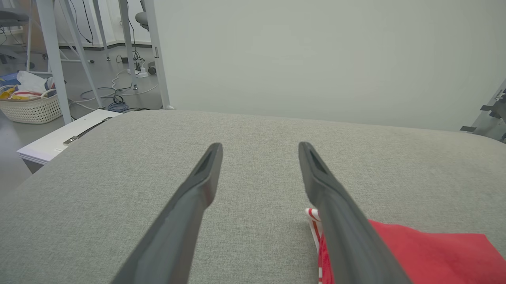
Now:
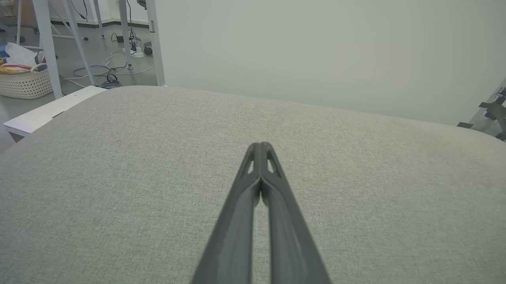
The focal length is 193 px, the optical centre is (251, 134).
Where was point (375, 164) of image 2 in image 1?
[376, 180]
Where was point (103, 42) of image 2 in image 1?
[108, 64]
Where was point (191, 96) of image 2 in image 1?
[195, 119]
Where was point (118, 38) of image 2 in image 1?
[122, 59]
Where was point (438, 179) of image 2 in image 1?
[439, 191]
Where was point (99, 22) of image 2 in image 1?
[104, 44]
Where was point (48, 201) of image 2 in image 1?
[67, 233]
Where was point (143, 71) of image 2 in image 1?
[148, 90]
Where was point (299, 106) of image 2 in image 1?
[299, 123]
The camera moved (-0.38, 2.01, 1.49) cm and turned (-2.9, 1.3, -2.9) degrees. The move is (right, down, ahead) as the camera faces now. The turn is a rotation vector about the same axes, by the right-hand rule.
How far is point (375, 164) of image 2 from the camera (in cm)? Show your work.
Same point in image 1: (376, 180)
Lens distortion: small
With the camera's turn undone = (376, 180) rotated by (2.9, -1.3, 2.9) degrees = (366, 175)
Parallax in y = 175 − 164 = 11 px
Pixels from centre = 175 − 134 = 41 px
Depth = (focal length × move down − pixels from centre × move ahead) ÷ parallax = (193 × 2.01 − 41 × 1.49) ÷ 11 = (387.93 − 61.09) ÷ 11 = 326.84 ÷ 11 = 29.7 cm
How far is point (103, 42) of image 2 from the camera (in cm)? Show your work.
Same point in image 1: (108, 64)
Lens distortion: too large to triangulate
Depth ≈ 192.9 cm
